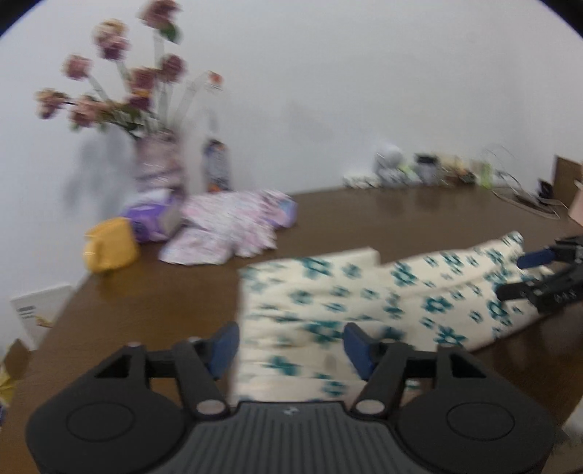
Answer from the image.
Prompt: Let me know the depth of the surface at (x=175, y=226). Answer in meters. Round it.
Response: ~0.58 meters.

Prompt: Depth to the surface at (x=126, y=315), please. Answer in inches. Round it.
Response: ~12 inches.

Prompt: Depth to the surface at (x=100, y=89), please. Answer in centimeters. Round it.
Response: ~53 centimeters.

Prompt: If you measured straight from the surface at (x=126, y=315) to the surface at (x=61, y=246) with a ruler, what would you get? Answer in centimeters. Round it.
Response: ~71 centimeters.

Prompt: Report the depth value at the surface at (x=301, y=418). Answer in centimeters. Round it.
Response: ~5 centimeters.

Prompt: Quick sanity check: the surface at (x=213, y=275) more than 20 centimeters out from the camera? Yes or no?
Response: Yes.

